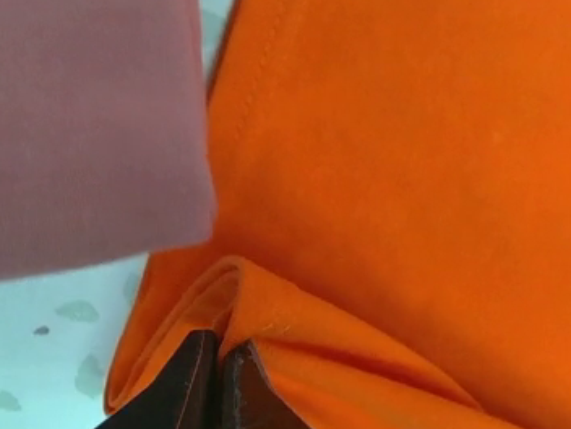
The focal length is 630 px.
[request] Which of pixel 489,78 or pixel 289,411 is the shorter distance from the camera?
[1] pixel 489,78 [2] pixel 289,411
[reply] [2]
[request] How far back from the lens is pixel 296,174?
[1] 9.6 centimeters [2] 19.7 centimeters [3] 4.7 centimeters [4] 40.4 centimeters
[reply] [2]
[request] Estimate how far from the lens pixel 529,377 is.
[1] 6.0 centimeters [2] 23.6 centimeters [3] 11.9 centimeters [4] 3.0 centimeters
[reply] [2]
